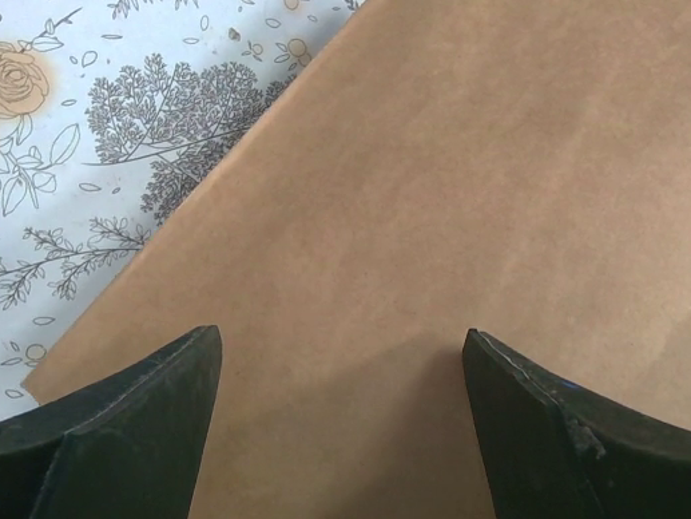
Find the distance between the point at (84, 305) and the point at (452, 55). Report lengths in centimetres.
19.2 centimetres
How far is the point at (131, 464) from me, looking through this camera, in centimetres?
8.9 centimetres
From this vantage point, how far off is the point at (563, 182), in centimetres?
16.4 centimetres
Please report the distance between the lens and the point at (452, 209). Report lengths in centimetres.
16.9 centimetres
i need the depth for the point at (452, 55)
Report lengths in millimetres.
204 millimetres
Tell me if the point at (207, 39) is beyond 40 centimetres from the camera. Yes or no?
no
